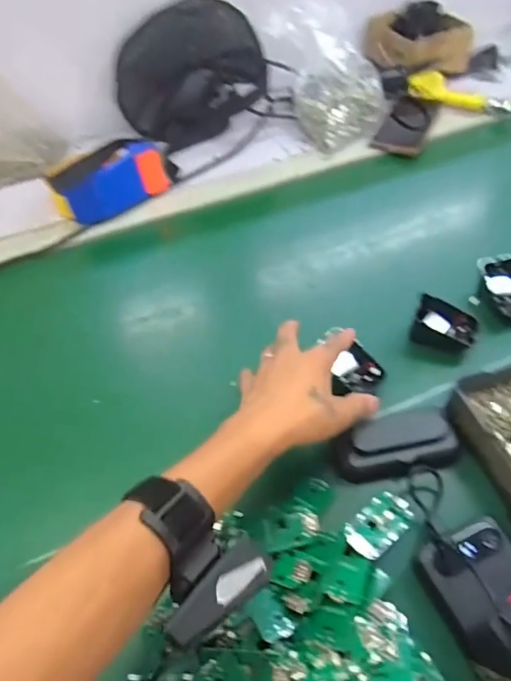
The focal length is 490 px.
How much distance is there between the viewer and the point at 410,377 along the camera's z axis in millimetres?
531

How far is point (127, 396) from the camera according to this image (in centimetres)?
68.1

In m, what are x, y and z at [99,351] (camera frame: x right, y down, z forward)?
(-0.209, 0.015, 0.667)

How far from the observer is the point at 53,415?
620 millimetres

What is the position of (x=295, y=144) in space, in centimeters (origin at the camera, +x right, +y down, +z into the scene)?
(6.5, -31.6, 80.6)

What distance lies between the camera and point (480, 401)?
0.448 metres

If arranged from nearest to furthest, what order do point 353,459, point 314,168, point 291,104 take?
point 353,459 → point 314,168 → point 291,104

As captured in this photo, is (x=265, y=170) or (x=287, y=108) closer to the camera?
(x=265, y=170)

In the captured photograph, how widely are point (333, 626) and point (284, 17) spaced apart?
2.552 ft

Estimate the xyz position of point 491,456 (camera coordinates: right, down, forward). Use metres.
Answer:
(0.193, 0.095, 0.399)

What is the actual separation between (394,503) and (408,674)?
120 millimetres

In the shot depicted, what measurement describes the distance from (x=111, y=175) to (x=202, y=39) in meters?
0.283

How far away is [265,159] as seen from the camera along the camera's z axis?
77.7 cm

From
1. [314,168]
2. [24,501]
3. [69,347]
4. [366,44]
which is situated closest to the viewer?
[24,501]

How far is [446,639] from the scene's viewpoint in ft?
1.121

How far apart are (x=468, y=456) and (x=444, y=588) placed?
0.385 feet

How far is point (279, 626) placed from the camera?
0.345 m

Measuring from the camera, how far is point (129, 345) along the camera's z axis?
0.692 m

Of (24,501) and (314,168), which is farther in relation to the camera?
(314,168)

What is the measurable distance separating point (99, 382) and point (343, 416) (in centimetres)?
39.6

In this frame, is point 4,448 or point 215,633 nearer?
point 215,633

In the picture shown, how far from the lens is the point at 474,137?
0.774 m

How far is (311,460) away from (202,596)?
0.615ft
